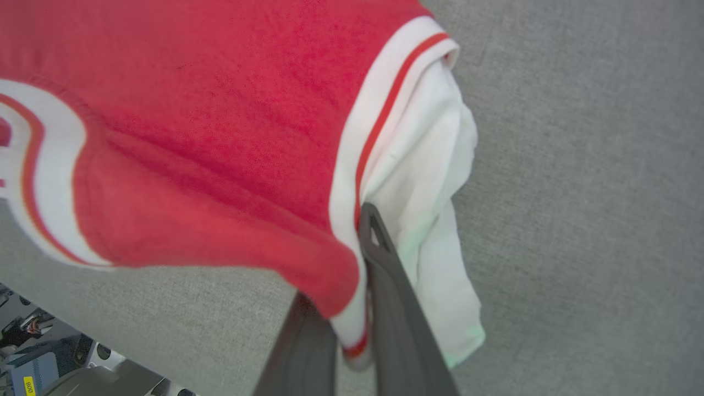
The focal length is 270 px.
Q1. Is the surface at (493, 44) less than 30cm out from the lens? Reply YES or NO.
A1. YES

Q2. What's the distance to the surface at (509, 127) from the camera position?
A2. Looks like 13.4cm.

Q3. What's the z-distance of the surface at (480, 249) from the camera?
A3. 13.6cm.

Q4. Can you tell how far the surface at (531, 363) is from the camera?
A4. Close to 13.8cm.

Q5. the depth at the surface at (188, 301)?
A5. 14.7cm from the camera.

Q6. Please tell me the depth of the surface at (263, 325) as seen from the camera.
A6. 14.5cm from the camera.

